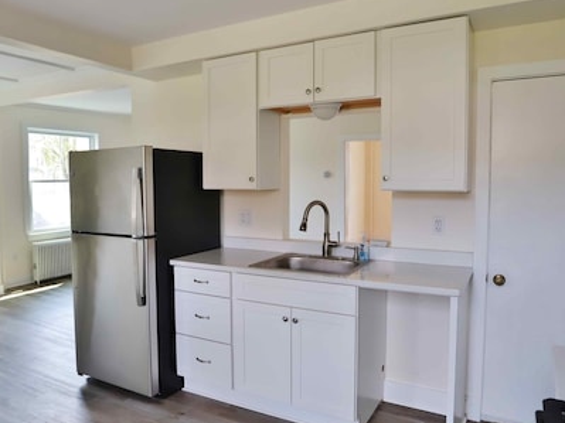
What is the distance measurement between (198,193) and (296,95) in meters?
1.03

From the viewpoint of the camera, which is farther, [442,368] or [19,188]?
[19,188]

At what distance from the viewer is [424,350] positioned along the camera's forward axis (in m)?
2.81

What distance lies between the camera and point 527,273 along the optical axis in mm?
2555

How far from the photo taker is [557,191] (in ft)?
8.09

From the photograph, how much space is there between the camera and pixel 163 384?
9.56 ft

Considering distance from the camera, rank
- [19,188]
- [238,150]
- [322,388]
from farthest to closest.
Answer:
[19,188] > [238,150] > [322,388]

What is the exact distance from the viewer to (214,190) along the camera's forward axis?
338 cm

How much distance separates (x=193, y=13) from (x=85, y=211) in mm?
1499

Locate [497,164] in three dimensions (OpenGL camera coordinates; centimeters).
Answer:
(121, 26, -258)

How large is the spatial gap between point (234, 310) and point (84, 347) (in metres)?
1.23

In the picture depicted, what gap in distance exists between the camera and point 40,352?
11.9 feet

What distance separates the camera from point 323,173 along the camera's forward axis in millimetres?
3131

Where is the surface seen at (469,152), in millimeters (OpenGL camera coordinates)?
(1059, 340, -2605)

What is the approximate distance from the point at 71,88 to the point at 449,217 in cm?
363

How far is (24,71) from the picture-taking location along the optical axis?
4.15m

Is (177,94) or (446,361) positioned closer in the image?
(446,361)

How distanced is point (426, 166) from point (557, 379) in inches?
54.0

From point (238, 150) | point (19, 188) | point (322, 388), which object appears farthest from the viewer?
point (19, 188)

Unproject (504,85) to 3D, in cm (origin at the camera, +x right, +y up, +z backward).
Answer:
(122, 70, -253)

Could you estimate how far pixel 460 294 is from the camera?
2.18 metres

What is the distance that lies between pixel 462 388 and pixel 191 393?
66.7 inches
